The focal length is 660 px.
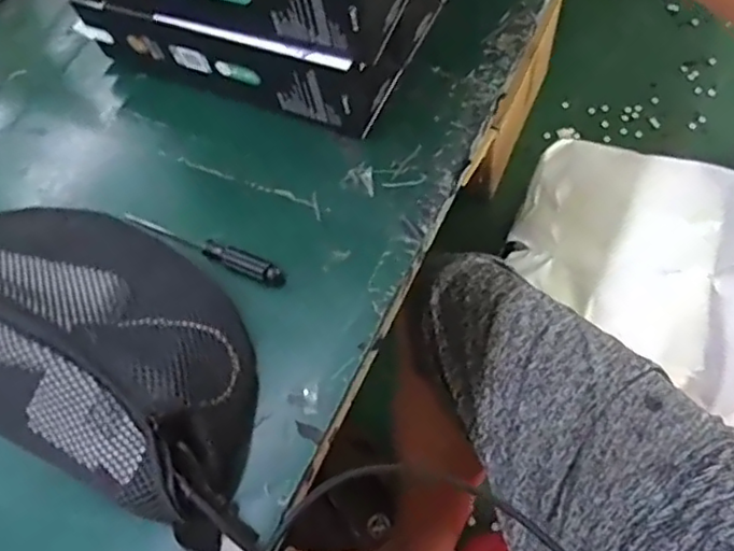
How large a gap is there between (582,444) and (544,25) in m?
0.93

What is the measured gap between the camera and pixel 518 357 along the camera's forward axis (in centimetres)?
58.9

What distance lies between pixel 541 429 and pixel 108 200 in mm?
393

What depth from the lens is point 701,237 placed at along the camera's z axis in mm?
976

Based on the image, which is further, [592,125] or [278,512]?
[592,125]

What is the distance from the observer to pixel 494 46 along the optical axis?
0.52 meters

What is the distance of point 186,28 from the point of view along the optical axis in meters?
0.46

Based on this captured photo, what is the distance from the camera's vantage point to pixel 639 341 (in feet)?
3.14

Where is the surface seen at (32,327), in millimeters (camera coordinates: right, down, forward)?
(-178, 28, 352)

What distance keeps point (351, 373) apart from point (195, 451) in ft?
0.34

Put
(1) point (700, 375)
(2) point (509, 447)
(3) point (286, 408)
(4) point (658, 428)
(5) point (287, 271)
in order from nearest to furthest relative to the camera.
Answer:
(3) point (286, 408) → (5) point (287, 271) → (4) point (658, 428) → (2) point (509, 447) → (1) point (700, 375)

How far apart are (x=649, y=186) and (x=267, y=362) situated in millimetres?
869

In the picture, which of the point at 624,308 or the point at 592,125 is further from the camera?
the point at 592,125

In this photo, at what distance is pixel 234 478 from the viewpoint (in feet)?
1.25

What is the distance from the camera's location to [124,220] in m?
0.47

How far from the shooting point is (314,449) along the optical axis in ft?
1.27

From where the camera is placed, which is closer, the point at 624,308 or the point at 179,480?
the point at 179,480

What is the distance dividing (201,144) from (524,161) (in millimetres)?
1035

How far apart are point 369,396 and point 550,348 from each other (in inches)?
20.68

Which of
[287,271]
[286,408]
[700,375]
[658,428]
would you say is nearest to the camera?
[286,408]

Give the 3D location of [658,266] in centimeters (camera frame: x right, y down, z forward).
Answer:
(42.9, -1.3, 97.5)

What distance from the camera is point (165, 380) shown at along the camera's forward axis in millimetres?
357

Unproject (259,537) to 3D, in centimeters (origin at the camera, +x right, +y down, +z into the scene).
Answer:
(-5.9, 14.5, 36.5)
